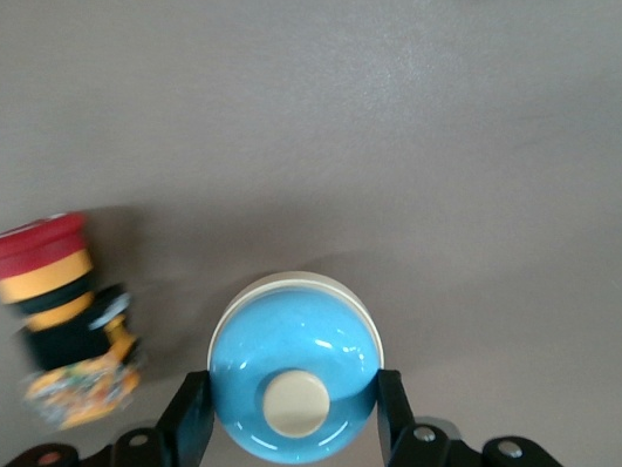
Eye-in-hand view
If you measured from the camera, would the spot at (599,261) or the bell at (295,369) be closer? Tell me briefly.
The bell at (295,369) is nearer.
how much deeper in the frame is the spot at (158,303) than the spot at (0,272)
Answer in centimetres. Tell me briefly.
About 3.6 centimeters further away.
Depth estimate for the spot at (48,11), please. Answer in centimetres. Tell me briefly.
17.4 centimeters, roughly.
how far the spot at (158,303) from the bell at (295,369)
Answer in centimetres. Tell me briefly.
Best guess: 8.6 centimeters.
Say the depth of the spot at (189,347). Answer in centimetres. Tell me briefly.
Maybe 20.1 centimeters.
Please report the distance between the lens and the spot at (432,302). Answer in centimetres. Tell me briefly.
20.3 centimeters or so.
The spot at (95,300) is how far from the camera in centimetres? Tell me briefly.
Depth: 17.8 centimeters.
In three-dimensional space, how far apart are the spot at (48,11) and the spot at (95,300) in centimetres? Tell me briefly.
Around 11.3 centimeters.
